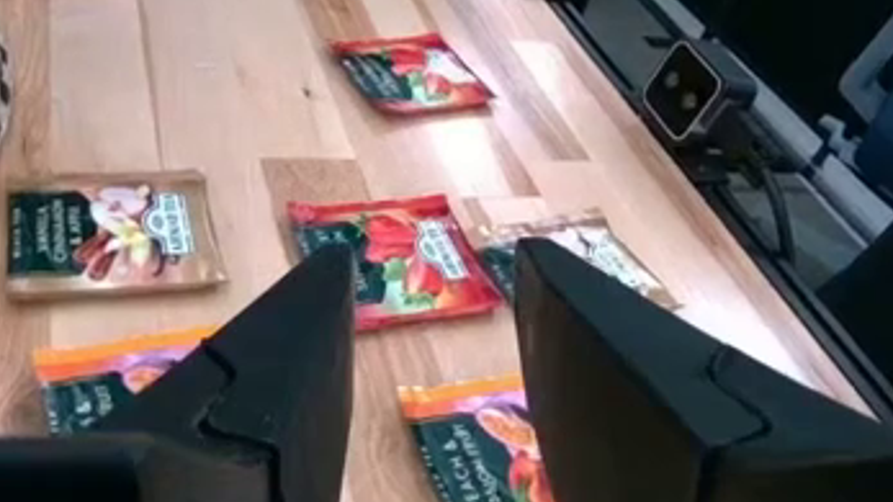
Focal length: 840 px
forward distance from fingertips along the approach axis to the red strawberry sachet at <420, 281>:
19.5 cm
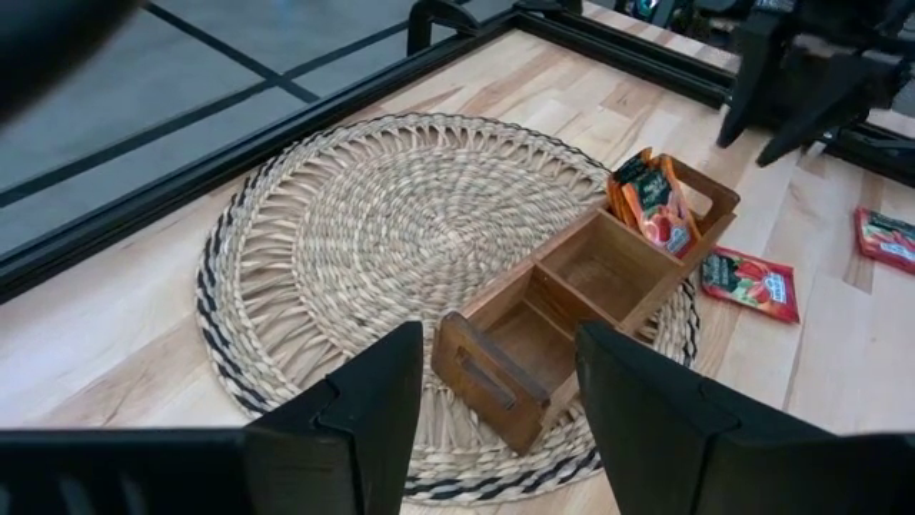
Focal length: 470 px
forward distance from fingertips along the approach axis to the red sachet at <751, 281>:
25.3 cm
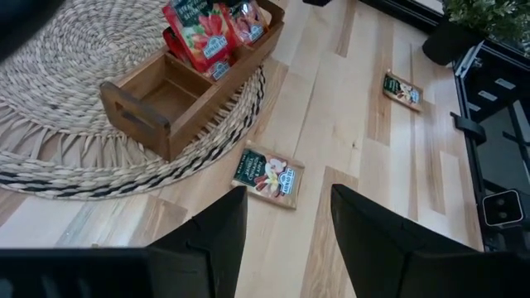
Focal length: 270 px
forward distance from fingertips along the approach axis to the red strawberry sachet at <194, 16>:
21.8 cm
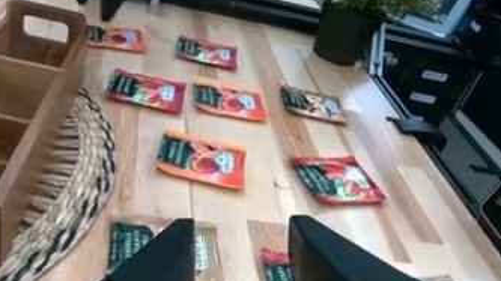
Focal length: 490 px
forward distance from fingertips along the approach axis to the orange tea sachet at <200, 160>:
29.7 cm
